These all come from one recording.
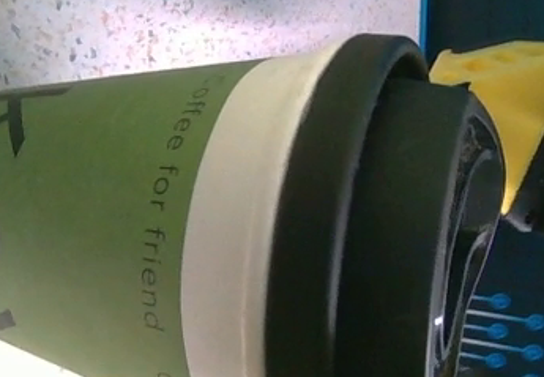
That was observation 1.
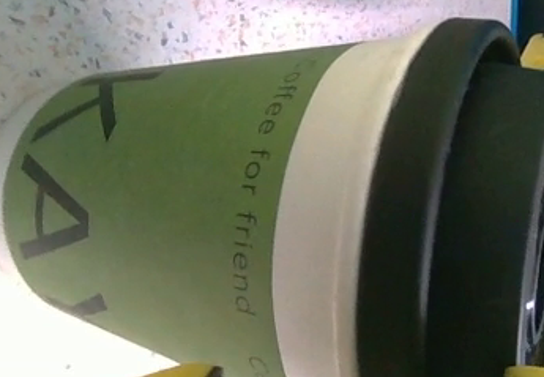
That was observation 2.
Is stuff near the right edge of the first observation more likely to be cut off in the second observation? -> Yes.
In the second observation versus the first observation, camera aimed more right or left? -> Left.
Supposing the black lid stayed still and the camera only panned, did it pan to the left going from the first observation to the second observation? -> Yes.
